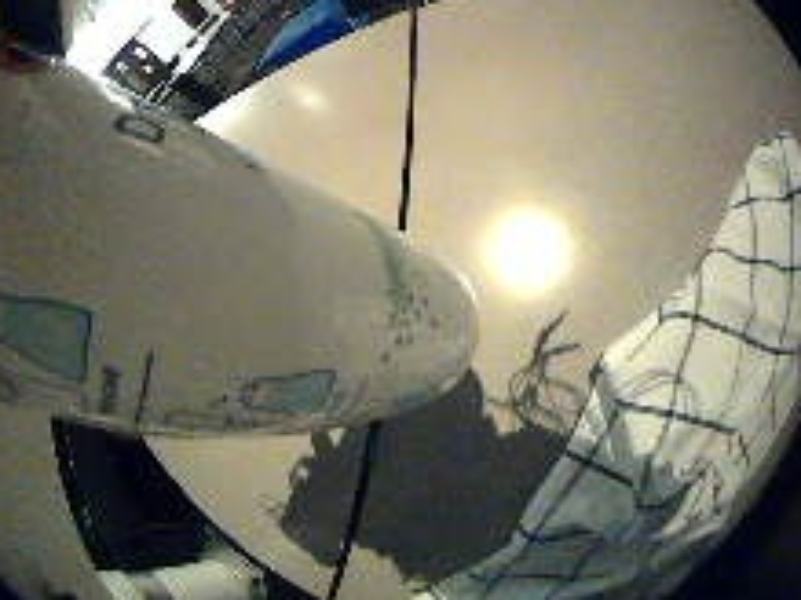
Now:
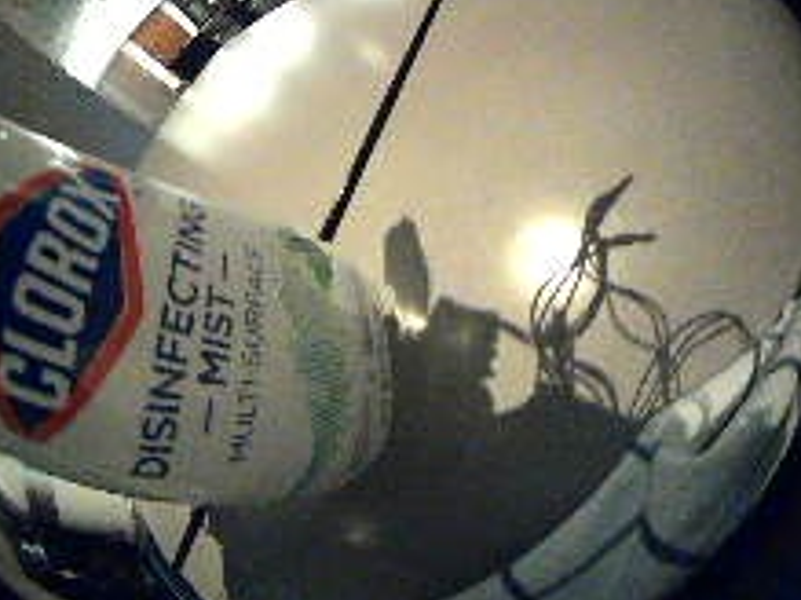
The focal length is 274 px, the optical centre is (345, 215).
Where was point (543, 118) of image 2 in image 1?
[509, 208]
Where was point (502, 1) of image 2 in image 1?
[464, 103]
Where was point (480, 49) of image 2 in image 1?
[458, 155]
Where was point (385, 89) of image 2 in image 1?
[399, 195]
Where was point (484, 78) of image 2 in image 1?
[467, 181]
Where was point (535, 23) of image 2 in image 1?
[492, 125]
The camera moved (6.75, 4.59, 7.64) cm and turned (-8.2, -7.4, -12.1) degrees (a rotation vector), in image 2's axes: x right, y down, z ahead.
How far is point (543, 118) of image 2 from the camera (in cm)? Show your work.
Match in image 1: (509, 208)
Lens distortion: too large to triangulate
Estimated depth ≈ 11.4 cm
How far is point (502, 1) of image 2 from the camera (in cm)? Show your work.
Match in image 1: (464, 103)
Lens distortion: too large to triangulate
Estimated depth ≈ 16.8 cm
